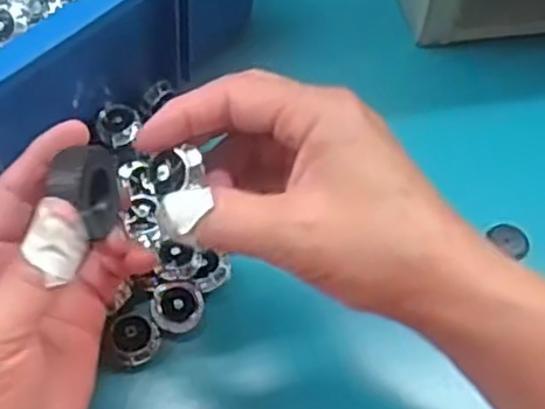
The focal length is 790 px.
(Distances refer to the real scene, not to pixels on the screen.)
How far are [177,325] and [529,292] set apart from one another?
171 millimetres

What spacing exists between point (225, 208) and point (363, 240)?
0.050 meters

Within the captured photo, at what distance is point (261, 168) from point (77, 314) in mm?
100

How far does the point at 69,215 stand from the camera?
28.3 cm

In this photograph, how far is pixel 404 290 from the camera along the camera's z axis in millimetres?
274

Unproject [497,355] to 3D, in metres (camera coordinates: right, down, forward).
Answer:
(0.076, 0.052, 0.282)

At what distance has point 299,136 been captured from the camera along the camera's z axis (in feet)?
0.960

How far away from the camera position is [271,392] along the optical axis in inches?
18.01

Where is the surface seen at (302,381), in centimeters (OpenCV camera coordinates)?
(1.6, 10.2, 46.4)

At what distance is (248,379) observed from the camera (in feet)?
1.517

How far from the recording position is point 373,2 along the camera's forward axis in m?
0.552

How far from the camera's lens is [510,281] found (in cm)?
27.9

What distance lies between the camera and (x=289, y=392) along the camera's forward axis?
1.502 feet

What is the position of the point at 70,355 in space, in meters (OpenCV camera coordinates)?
(-0.084, 0.063, 0.323)

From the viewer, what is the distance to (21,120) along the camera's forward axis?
0.365 metres

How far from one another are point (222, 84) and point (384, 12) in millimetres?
278

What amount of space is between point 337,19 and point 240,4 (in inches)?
3.68
